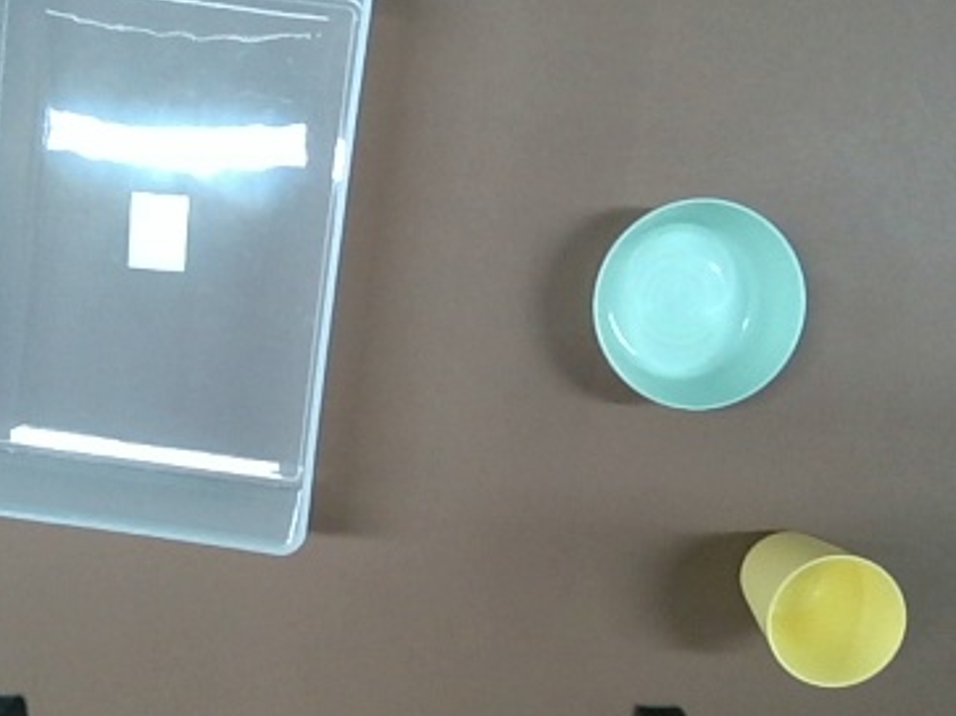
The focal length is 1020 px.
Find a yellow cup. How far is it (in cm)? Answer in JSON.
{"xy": [828, 609], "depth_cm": 61.2}
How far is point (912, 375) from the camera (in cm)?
62.6
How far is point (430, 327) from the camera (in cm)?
62.8
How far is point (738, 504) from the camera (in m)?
0.64
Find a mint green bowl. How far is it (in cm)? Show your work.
Location: (699, 301)
Endpoints: (624, 379), (775, 228)
Apparent size = √((775 - 624)² + (379 - 228)²) = 214 px
True size ≈ 12.2 cm
Distance from the camera = focal length · true size / apparent size = 1020 · 12.2 / 214 = 58.1 cm
